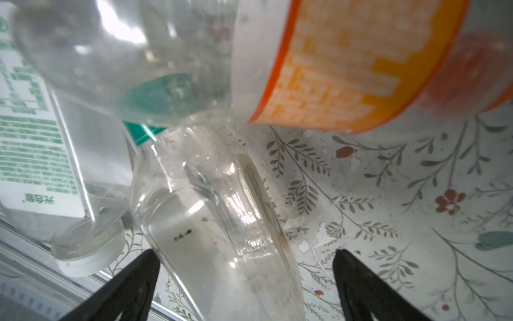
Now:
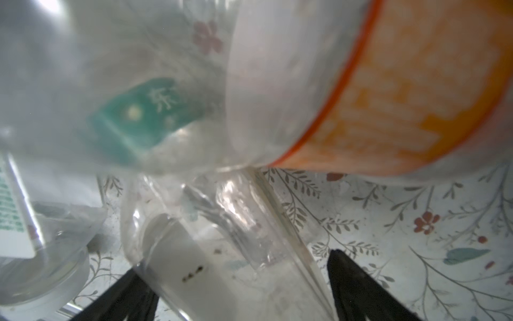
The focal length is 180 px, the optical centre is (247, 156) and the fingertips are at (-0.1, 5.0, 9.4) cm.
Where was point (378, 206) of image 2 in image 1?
[393, 183]
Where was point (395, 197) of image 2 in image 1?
[411, 173]
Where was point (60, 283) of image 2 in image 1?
[101, 247]
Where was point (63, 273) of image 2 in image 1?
[103, 240]
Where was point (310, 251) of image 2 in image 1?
[323, 232]
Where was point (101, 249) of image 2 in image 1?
[134, 225]
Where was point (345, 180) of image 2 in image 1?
[355, 157]
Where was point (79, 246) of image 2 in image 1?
[116, 218]
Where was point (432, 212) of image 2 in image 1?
[456, 190]
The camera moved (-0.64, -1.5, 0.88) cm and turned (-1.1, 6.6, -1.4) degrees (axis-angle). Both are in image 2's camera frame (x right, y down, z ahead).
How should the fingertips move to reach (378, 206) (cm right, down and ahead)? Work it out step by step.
Same point in image 1: (393, 183)
Lens distortion: small, but non-square pixels can throw off triangulation
Depth ≈ 12.3 cm
Right of the camera ≈ 9.0 cm
Down from the camera ≈ 3.2 cm
Offset = (right, down, depth) − fingertips = (9.0, 3.2, 12.3) − (-0.1, 5.0, 9.4) = (9.1, -1.8, 2.9) cm
Between the fingers? no
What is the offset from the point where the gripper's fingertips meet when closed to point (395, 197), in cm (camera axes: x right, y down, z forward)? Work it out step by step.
Same point in image 1: (411, 173)
Lens distortion: small
Without the rotation = (411, 173) rotated by (1.1, -6.6, 1.4) degrees = (376, 172)
Shift in y = 172 − 197 = -25 px
Pixels from centre = 172 − 156 = 16 px
Depth = (focal length × move down − pixels from centre × move ahead) ÷ shift = (180 × (-1.5) − 16 × 0.88) ÷ (-25) = (-270 − 14.08) ÷ (-25) = -284.08 ÷ (-25) = 11.4 cm
Right of the camera ≈ 9.4 cm
Down from the camera ≈ 2.4 cm
Offset = (right, down, depth) − fingertips = (9.4, 2.4, 11.4) − (-0.1, 5.0, 9.4) = (9.5, -2.6, 2.0) cm
Between the fingers? no
